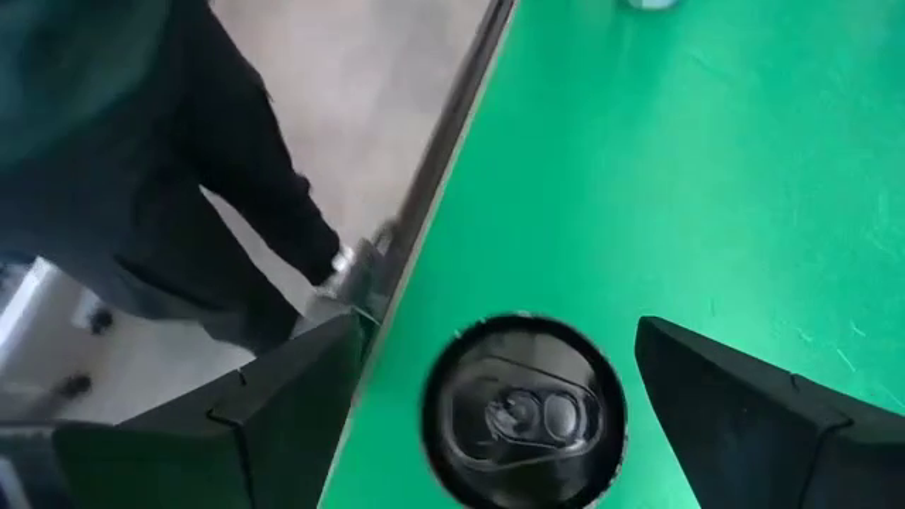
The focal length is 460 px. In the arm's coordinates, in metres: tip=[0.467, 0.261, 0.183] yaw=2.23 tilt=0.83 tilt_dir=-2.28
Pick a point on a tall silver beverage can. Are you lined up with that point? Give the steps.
Tall silver beverage can: at (526, 412)
Going straight down, the gripper lands at: (510, 350)
Offset right in the picture ≈ 0.004 m
Offset up in the picture ≈ -0.016 m
Picture right, in the arm's axes = (cos(yaw), sin(yaw)) = (cos(2.23), sin(2.23)) = (-0.612, 0.790)
Picture up, in the arm's axes = (-sin(yaw), cos(yaw)) = (-0.790, -0.612)
Move = offset right × picture right + offset up × picture up = 0.004 × (-0.612, 0.790) + (-0.016) × (-0.790, -0.612) = (0.010, 0.013) m
Goal = tip + move = (0.467, 0.261) + (0.010, 0.013) = (0.477, 0.274) m
Distance to move = √(0.010² + 0.013²) = 0.016 m
Lined up (within 0.02 m)? 0.016 < 0.02, so yes
